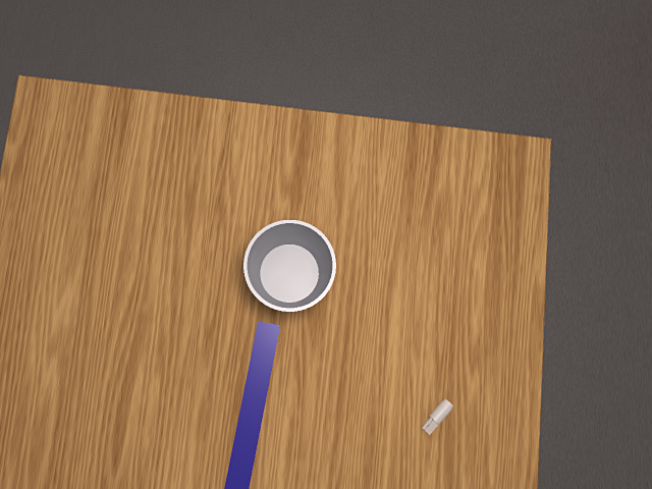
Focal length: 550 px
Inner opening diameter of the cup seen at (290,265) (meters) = 0.084
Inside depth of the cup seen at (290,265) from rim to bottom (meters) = 0.090
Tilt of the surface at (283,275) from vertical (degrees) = 90
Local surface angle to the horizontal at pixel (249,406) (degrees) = 0
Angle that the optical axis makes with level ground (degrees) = 81
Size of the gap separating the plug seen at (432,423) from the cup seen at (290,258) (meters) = 0.186
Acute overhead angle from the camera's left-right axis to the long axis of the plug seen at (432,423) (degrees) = 47
